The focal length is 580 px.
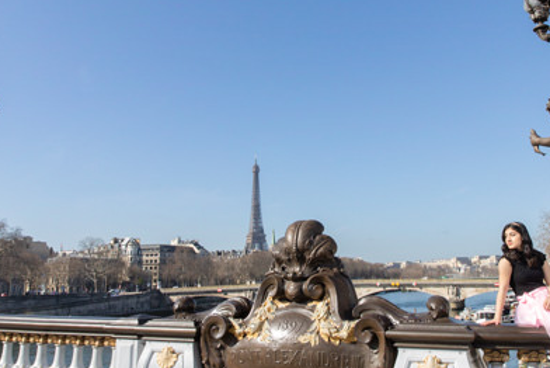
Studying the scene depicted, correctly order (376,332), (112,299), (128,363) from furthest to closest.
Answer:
(112,299) > (128,363) > (376,332)

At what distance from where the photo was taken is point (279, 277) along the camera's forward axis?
5.33 metres

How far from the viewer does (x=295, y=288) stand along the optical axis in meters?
5.20

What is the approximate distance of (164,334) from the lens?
222 inches

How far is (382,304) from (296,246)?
2.93ft

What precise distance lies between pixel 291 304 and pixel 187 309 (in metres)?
1.20

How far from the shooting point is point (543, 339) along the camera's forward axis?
13.7 feet

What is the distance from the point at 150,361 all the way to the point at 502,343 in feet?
10.5

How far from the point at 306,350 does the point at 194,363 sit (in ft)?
3.73

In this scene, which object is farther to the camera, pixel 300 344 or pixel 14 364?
pixel 14 364

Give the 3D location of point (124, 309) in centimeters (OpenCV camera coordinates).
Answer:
(-1910, 1598, 7752)

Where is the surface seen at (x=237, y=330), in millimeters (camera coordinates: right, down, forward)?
(-323, 1319, 5394)

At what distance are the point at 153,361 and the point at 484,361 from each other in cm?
301

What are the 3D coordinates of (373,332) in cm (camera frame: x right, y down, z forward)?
(80, 118, 470)

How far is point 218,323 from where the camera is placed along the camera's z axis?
5.45 metres

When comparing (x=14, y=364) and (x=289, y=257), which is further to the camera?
(x=14, y=364)

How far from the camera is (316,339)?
4954 millimetres

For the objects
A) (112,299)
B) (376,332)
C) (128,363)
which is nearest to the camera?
(376,332)

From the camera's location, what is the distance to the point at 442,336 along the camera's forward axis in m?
4.27

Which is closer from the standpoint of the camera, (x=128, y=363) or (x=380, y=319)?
(x=380, y=319)

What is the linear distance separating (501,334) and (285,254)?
193cm

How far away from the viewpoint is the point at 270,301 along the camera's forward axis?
17.6 feet

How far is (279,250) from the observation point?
208 inches
